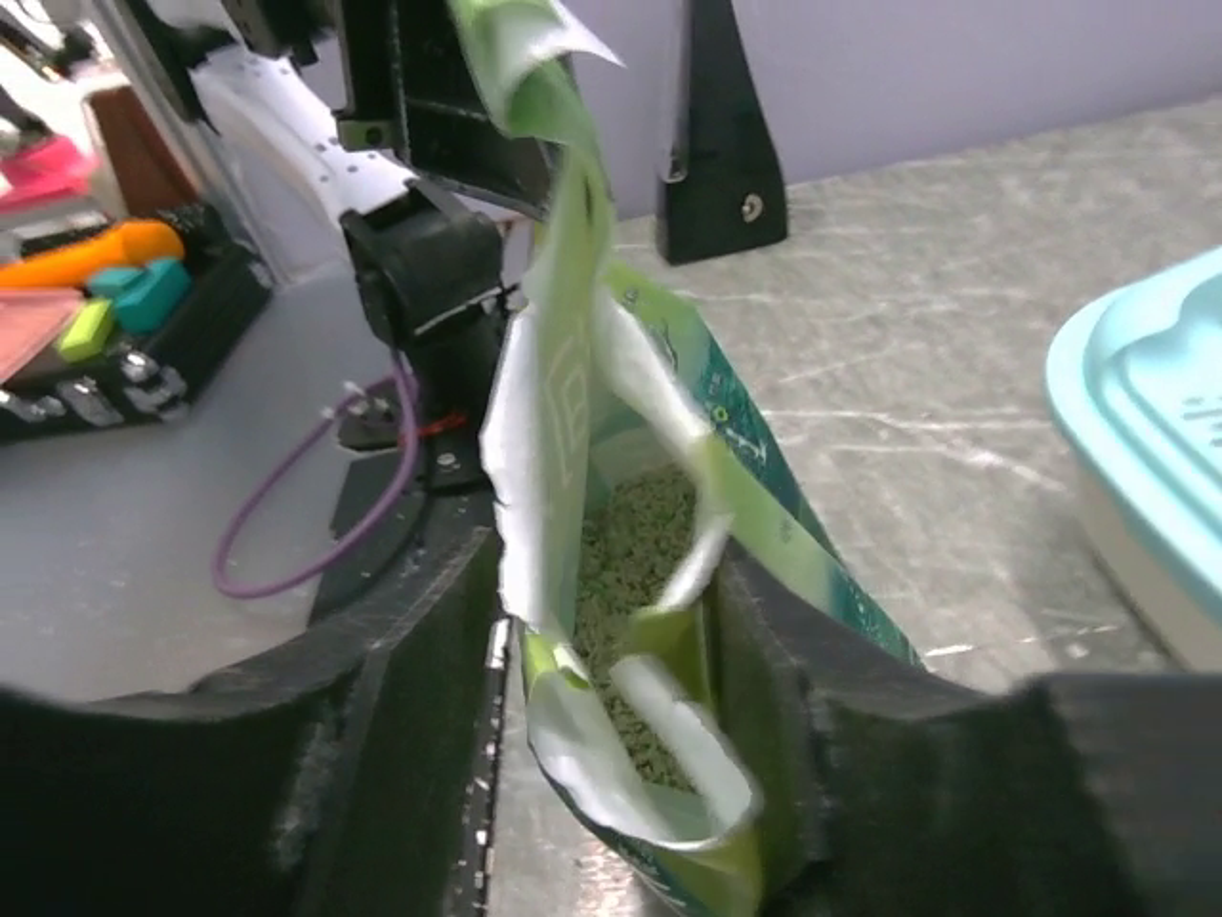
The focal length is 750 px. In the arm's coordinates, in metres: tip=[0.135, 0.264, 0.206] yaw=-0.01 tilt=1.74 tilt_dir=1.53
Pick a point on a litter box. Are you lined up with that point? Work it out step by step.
Litter box: at (1135, 362)
Going straight down, the gripper lands at: (717, 906)
Gap right in the image ≈ 0.185 m
Gap up in the image ≈ 0.137 m
Image right, in the arm's axes = (cos(yaw), sin(yaw)) = (cos(-0.01), sin(-0.01)) = (1.000, -0.010)
Image up, in the arm's axes = (-sin(yaw), cos(yaw)) = (0.010, 1.000)
Move = gap right × image right + gap up × image up = 0.185 × (1.000, -0.010) + 0.137 × (0.010, 1.000) = (0.186, 0.135) m
New position = tip + move = (0.135, 0.264) + (0.186, 0.135) = (0.321, 0.399) m
Distance to move = √(0.186² + 0.135²) = 0.230 m
Lined up (within 0.02 m)? 0.230 ≥ 0.02, so no
